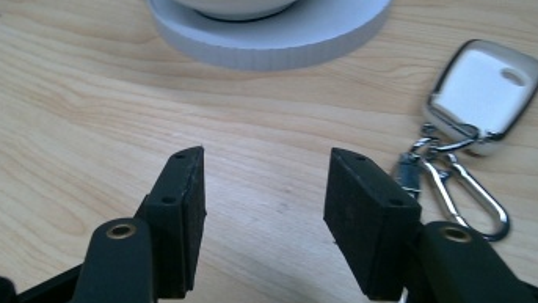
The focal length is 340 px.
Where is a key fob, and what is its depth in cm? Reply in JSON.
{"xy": [491, 79], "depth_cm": 16.4}
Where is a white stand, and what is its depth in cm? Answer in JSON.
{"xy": [331, 21], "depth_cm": 19.9}
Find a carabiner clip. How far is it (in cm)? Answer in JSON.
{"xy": [439, 175], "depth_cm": 14.4}
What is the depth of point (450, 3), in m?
0.225
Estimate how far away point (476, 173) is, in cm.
15.0
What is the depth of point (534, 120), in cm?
16.5
